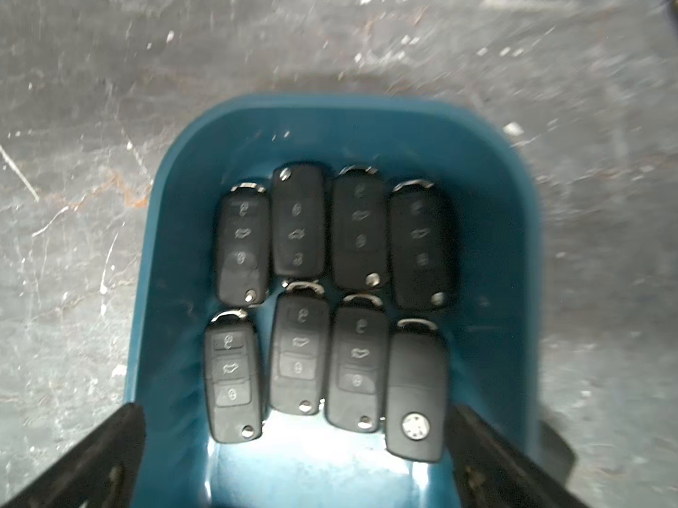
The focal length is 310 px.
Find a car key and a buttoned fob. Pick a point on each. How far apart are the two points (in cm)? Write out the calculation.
Car key: at (419, 359), depth ≈ 16.7 cm
Buttoned fob: at (243, 220), depth ≈ 18.3 cm
Offset in the image plane ≈ 12.0 cm
Depth offset = 18.3 - 16.7 = 1.6 cm
Straight-line distance = sqrt(offset in the image plane^2 + depth offset^2) = sqrt(12.0^2 + 1.6^2) = 12.1 cm
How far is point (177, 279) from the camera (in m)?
0.160
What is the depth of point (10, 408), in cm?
21.4
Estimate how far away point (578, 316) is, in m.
0.178
